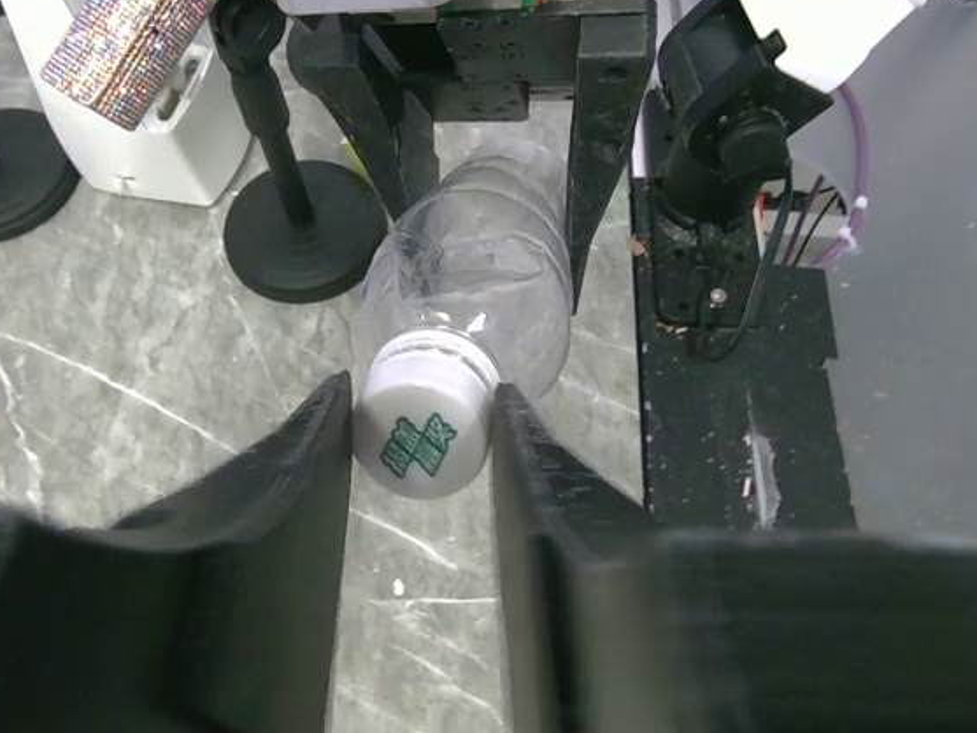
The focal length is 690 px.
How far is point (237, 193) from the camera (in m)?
0.486
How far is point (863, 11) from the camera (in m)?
0.314
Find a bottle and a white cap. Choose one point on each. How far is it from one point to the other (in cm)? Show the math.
Bottle: at (463, 313), depth ≈ 16.6 cm
White cap: at (420, 418), depth ≈ 13.9 cm
Offset across the image ≈ 2.3 cm
Depth offset = 16.6 - 13.9 = 2.7 cm
Total distance = sqrt(offset across the image^2 + depth offset^2) = sqrt(2.3^2 + 2.7^2) = 3.5 cm
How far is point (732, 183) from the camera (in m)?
0.406
